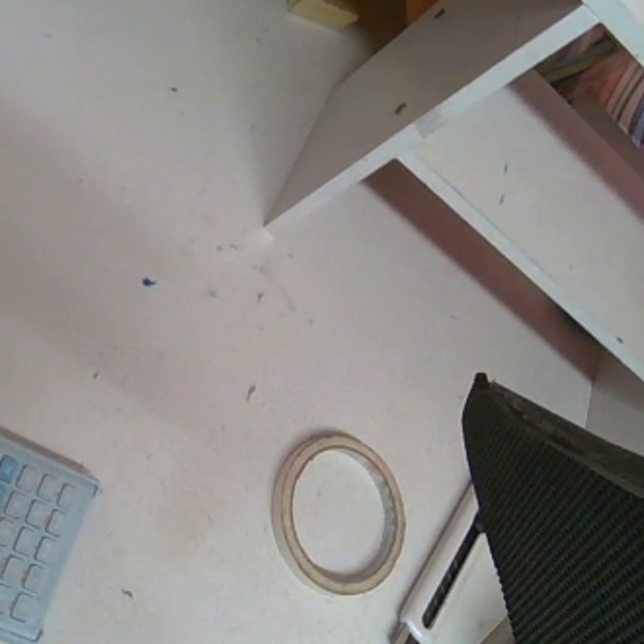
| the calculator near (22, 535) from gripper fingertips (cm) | 23.9 |
